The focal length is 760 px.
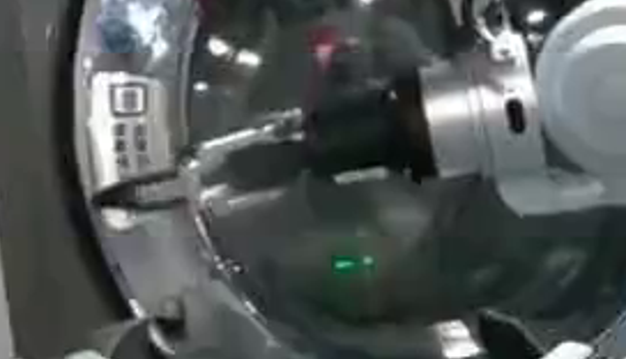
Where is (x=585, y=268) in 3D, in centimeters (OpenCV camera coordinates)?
(21.9, 7.1, 62.5)

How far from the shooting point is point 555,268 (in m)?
0.633

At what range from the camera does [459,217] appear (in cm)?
62.9

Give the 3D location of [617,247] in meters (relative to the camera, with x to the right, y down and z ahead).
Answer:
(0.242, 0.053, 0.617)

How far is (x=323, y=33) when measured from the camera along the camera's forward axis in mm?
584

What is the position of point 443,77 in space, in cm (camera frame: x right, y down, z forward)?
(7.0, -5.6, 41.2)

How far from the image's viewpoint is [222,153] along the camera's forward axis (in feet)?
1.379

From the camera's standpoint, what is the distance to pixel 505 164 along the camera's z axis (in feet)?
1.341

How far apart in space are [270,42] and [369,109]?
17.8 cm

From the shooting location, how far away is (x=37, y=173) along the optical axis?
543 millimetres

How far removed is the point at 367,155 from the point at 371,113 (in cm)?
2.3

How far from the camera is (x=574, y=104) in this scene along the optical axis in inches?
15.06

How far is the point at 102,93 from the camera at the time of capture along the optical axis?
0.494 metres

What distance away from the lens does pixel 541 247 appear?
63.6cm
